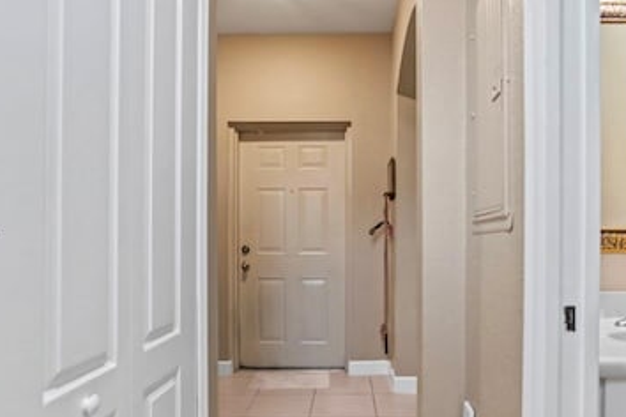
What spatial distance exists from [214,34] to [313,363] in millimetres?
3167

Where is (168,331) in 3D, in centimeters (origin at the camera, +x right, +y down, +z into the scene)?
(-44, 38, 157)

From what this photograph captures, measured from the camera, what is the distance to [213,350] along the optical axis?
2.04 metres

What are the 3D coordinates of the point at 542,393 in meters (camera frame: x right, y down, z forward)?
(0.51, 0.41, 1.06)

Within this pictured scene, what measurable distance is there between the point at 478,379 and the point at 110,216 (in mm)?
1274

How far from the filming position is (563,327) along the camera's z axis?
1054 mm

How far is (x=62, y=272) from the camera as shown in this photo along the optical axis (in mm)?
974

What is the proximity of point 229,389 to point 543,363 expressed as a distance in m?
3.20

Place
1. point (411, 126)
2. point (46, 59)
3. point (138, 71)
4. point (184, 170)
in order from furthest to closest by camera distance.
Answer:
point (411, 126) > point (184, 170) > point (138, 71) > point (46, 59)

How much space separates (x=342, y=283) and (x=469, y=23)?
2.92 metres

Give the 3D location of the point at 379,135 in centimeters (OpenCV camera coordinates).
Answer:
(58, -62, 436)

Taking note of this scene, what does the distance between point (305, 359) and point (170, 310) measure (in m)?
3.11

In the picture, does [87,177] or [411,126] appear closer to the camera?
[87,177]

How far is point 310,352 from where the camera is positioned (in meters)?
4.48

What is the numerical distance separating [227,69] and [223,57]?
102mm

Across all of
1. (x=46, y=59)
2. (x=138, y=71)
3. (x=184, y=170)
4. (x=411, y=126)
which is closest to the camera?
(x=46, y=59)

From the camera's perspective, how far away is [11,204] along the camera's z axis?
836 millimetres

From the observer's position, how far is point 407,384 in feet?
12.1

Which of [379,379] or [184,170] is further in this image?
[379,379]

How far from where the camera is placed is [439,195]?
1972 mm

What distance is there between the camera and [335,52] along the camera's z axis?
14.3 ft

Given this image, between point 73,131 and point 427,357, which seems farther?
point 427,357

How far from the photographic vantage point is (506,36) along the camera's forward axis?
1.42m
